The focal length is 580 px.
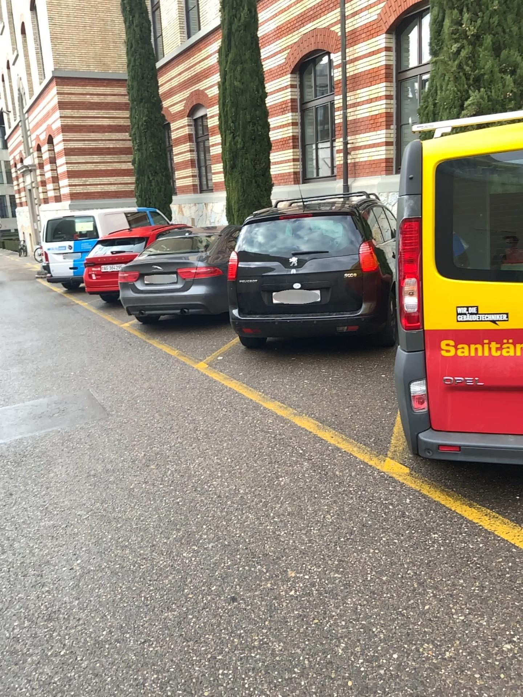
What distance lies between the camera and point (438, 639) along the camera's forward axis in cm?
212

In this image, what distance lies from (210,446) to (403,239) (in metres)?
1.98

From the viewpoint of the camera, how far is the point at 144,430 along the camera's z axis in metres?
4.37

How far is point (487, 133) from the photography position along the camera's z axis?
281cm

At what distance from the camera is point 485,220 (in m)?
2.71

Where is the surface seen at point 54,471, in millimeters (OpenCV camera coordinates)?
(-1353, 856, 3809)

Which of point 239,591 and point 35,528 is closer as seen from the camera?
point 239,591

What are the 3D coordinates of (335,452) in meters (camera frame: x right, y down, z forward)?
(0.49, 0.72, 3.78)

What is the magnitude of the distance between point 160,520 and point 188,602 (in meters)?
0.73

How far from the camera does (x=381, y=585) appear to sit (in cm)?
244

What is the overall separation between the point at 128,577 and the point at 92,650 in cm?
44

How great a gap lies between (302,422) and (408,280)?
1.71 m

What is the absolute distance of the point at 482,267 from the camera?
277 cm

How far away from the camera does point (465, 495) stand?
3.07m

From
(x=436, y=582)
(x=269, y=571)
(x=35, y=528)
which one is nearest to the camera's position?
(x=436, y=582)

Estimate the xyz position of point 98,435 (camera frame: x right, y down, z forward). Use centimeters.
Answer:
(-121, 71, 432)

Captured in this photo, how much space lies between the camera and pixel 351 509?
3.05m

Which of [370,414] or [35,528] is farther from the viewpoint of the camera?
[370,414]

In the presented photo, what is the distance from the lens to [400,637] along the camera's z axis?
2.15m

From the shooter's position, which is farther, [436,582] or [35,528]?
[35,528]

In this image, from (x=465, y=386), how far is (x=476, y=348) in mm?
205

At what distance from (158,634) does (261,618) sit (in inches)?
16.2

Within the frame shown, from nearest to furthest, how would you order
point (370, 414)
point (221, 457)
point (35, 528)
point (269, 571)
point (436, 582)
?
point (436, 582)
point (269, 571)
point (35, 528)
point (221, 457)
point (370, 414)
